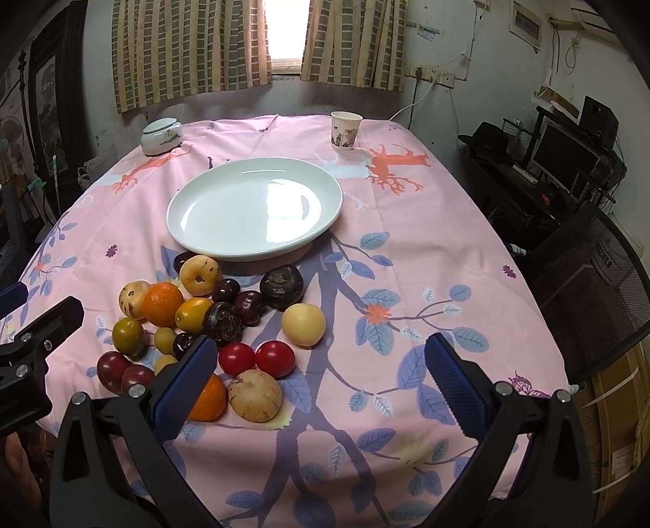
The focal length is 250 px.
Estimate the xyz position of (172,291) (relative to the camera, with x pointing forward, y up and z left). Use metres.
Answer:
(0.209, -0.025, 0.144)

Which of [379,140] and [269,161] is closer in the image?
[269,161]

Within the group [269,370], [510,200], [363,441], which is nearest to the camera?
[363,441]

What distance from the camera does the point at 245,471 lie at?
0.120 meters

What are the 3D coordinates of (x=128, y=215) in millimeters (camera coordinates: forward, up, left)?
(350, 92, 353)

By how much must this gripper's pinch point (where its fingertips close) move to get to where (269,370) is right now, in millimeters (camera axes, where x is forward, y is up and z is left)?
(58, -49, 43)

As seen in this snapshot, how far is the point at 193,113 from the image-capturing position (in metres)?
1.036

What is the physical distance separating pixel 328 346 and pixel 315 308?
0.128ft

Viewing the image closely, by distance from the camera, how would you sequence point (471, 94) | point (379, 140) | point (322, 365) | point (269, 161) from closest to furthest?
point (322, 365) → point (269, 161) → point (379, 140) → point (471, 94)

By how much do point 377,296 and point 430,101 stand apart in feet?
4.141

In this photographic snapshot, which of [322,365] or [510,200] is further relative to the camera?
[510,200]

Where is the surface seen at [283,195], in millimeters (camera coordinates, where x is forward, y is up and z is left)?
(380, 111, 60)

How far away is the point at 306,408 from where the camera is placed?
18.1 centimetres

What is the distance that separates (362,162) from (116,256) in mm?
481

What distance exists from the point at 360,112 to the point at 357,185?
93.4 centimetres

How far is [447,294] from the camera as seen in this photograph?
0.856 ft

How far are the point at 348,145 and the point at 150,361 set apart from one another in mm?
554

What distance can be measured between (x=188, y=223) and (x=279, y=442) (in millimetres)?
305

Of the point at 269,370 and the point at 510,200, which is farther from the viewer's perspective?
the point at 510,200

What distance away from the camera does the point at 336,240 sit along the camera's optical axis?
0.322 metres

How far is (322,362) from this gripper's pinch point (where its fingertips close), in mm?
96

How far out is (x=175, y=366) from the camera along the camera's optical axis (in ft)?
0.247

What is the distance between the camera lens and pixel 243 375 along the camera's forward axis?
17.0cm

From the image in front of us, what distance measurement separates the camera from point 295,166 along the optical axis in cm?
41.1

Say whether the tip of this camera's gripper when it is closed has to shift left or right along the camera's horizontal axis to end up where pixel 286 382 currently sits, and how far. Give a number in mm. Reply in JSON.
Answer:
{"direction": "left", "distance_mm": 31}

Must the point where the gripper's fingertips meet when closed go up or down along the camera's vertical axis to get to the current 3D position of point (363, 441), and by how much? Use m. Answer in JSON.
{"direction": "down", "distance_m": 0.089}

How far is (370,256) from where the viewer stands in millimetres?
305
